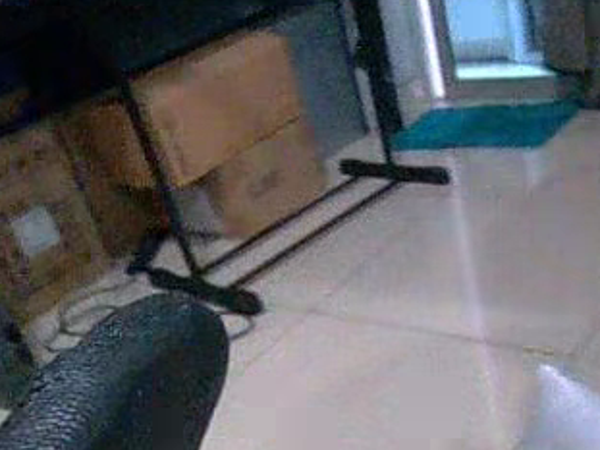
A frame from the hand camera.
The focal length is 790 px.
Q: Say the depth of pixel (x=41, y=408). Roughly is fine.
A: The z-distance from the camera to pixel (x=41, y=408) is 7 cm.
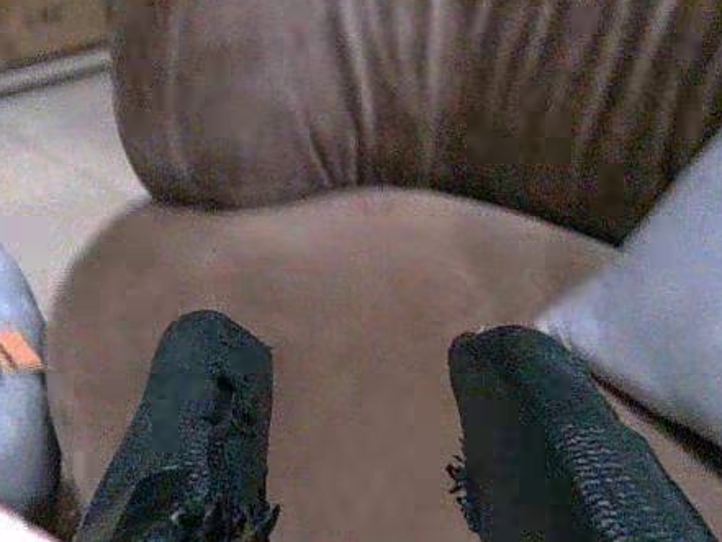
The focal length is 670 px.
Q: Say the depth of the sofa seat located at (x=359, y=297). Roughly is fine.
A: The z-distance from the camera to the sofa seat located at (x=359, y=297) is 52 cm.
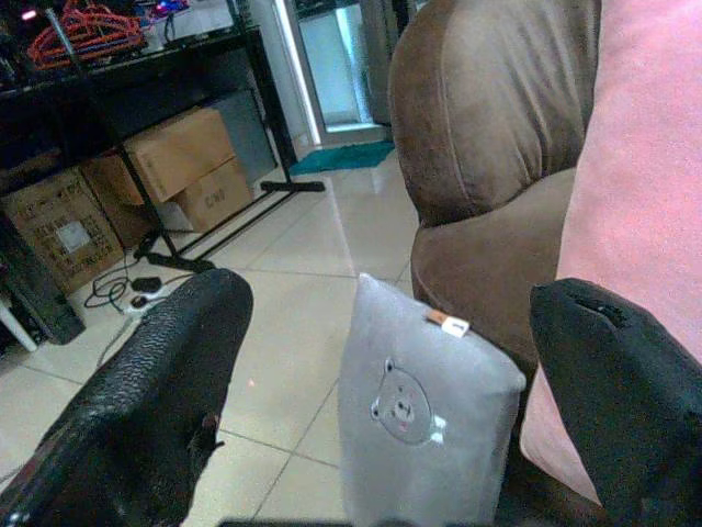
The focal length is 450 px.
Q: Say the depth of the grey pillow located at (x=422, y=422). Roughly is fine.
A: The z-distance from the camera to the grey pillow located at (x=422, y=422) is 44 cm.
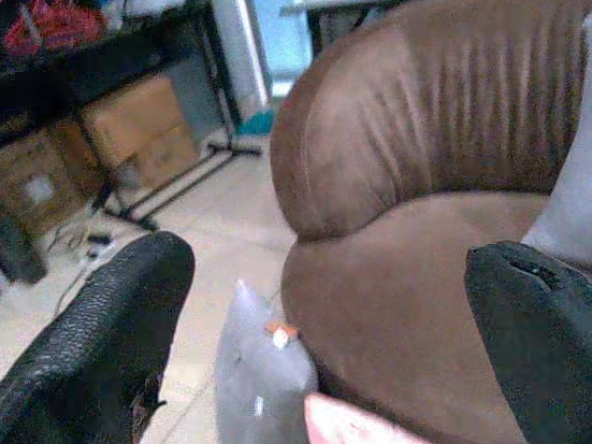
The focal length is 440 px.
Q: Say the depth of the orange tag located at (x=280, y=332). Roughly is fine.
A: The z-distance from the camera to the orange tag located at (x=280, y=332) is 68 cm.
